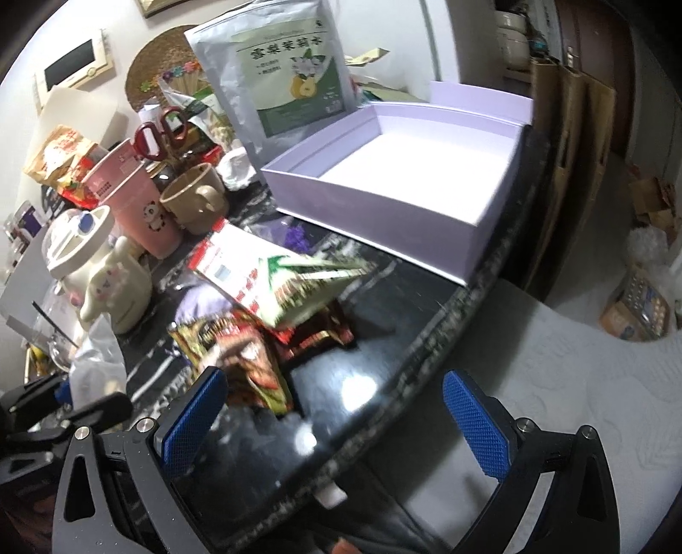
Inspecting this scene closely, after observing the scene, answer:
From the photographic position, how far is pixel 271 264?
0.174 metres

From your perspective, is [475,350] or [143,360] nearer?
[143,360]

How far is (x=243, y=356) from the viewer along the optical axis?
14.8cm

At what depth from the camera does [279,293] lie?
154 mm

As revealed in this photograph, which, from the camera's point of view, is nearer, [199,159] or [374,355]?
[374,355]

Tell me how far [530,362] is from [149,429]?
0.495 m

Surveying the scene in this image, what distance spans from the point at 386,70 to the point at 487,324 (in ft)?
1.955

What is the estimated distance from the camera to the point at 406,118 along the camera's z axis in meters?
0.307

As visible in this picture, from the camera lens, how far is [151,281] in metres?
0.302

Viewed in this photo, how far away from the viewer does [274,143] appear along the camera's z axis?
1.023ft

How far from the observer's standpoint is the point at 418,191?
0.823ft

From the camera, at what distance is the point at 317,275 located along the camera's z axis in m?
0.145

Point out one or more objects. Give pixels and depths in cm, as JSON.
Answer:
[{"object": "green-and-white packet", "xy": [307, 281], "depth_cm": 14.7}, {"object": "red-and-yellow packet", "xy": [247, 362], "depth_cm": 14.9}, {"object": "open lilac box", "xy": [384, 171], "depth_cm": 28.8}]

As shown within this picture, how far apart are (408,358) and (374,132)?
0.338m

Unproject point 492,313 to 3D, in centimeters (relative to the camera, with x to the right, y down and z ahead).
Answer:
(29.2, 4.1, 42.6)

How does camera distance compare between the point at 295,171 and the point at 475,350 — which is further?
the point at 475,350

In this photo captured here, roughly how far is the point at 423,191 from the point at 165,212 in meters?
0.329

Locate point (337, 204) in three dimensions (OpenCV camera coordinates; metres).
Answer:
(0.001, -0.073, 0.215)
